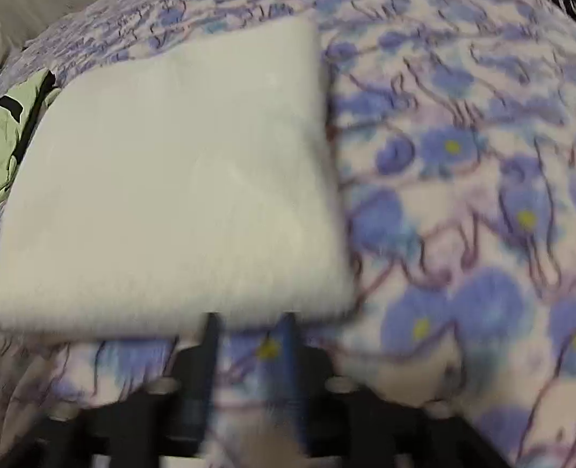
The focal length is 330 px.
the spot at pixel (109, 57) camera distance: 45 centimetres
the spot at pixel (412, 112) distance from lens: 23 centimetres
the spot at pixel (109, 57)–the spot at pixel (390, 368) distance: 60 centimetres
